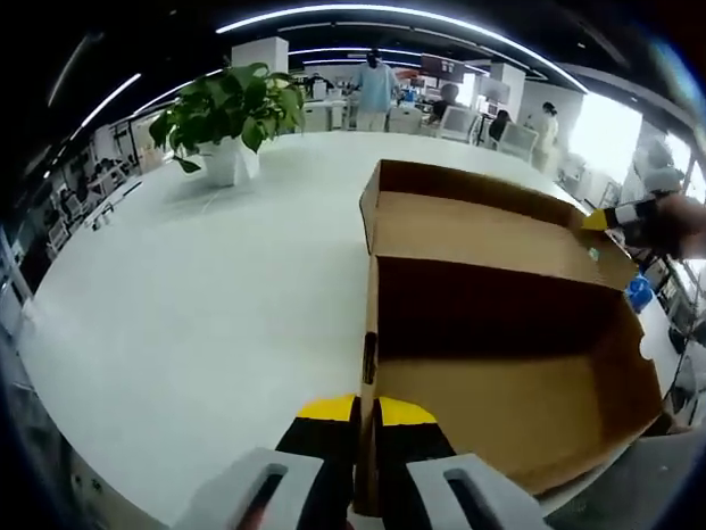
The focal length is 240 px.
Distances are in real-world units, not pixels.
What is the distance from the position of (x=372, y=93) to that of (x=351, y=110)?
1.306ft

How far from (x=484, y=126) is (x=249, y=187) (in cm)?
350.9

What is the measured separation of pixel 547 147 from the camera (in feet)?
6.935

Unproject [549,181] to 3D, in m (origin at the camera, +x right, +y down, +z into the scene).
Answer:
(0.816, -0.382, 0.713)

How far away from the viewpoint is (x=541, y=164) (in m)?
2.292

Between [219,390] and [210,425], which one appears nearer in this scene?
[210,425]

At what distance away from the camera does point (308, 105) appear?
8.169 feet

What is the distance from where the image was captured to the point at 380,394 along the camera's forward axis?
0.534ft

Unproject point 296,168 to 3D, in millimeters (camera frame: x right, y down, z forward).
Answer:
(-143, -241, 554)

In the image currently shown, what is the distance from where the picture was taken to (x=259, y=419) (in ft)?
0.510

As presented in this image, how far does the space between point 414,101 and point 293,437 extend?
16.741ft

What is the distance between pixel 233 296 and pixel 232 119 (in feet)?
1.170

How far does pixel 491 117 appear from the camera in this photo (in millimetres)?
2451

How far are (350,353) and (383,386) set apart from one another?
4.7 cm

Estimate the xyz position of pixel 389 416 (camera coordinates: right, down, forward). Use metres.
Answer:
(0.014, 0.059, 0.079)

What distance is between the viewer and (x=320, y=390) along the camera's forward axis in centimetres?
17.7

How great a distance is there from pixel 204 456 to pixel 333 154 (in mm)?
710

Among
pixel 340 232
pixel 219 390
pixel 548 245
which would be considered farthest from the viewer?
pixel 340 232

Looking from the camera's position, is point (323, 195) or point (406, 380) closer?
point (406, 380)

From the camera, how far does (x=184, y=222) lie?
39.3 cm

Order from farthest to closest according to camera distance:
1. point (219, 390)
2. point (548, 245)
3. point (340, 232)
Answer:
point (340, 232), point (548, 245), point (219, 390)

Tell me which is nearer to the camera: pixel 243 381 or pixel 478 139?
pixel 243 381

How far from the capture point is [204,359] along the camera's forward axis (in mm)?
192
